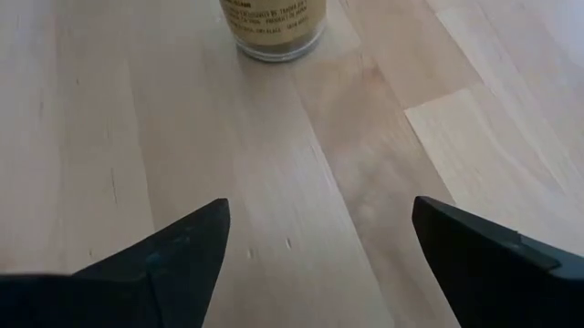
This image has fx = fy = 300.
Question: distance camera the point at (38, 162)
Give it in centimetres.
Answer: ~16.9 centimetres.

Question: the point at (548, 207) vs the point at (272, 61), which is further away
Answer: The point at (272, 61).

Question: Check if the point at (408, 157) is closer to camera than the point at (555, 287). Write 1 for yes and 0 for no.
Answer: 0

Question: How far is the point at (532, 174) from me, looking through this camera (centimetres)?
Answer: ~14.1 centimetres.

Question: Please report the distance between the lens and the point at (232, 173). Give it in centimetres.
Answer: ~15.6 centimetres.

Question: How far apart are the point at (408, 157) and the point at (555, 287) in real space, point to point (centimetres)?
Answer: ~9.8 centimetres.

